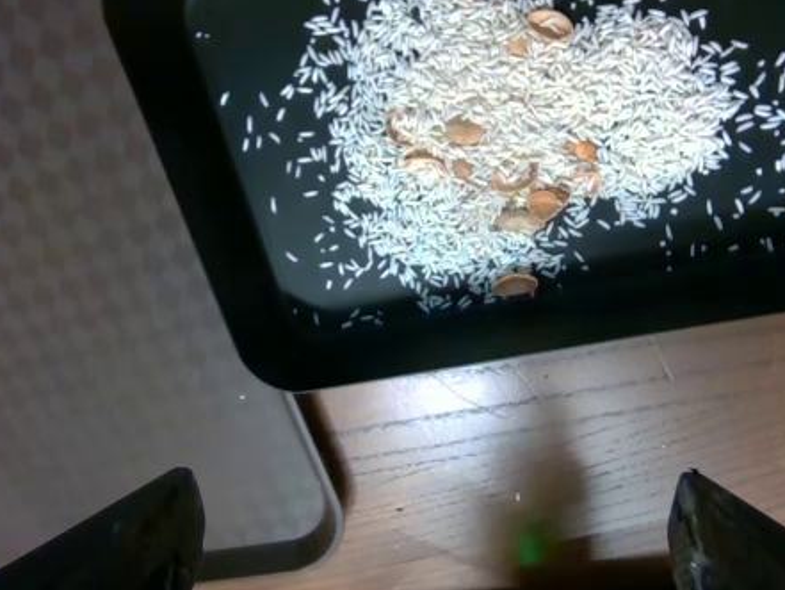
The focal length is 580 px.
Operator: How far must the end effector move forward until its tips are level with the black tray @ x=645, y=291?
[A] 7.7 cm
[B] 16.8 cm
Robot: B
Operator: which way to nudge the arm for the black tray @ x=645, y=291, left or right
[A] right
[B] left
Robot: A
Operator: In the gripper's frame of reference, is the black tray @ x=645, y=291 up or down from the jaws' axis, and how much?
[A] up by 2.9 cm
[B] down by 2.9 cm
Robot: B
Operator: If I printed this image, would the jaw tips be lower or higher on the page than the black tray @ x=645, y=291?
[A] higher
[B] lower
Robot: B
